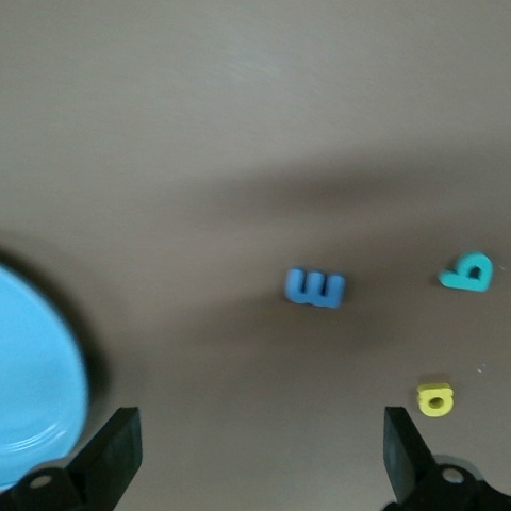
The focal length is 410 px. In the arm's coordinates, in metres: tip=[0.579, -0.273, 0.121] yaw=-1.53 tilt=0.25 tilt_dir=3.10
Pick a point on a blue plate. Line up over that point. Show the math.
Blue plate: at (15, 369)
Going straight down, the gripper lands at: (277, 288)
Gap right in the image: about -0.194 m
Gap up in the image: about -0.057 m
Image right, in the arm's axes = (cos(yaw), sin(yaw)) = (cos(-1.53), sin(-1.53)) = (0.041, -0.999)
Image up, in the arm's axes = (-sin(yaw), cos(yaw)) = (0.999, 0.041)
Move = gap right * image right + gap up * image up = -0.194 * (0.041, -0.999) + (-0.057) * (0.999, 0.041) = (-0.065, 0.191) m
Goal = tip + move = (0.579, -0.273) + (-0.065, 0.191) = (0.514, -0.082) m
Length of the move = sqrt((-0.065)^2 + 0.191^2) = 0.202 m
Already lined up (within 0.02 m)? 0.202 >= 0.02, so no
